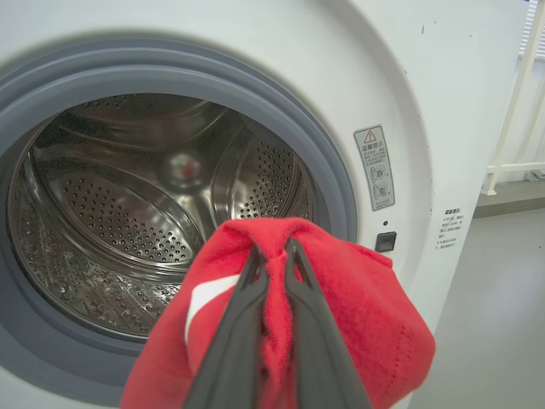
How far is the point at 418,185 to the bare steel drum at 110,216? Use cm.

56.2 cm.

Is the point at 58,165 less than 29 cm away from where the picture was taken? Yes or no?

No.

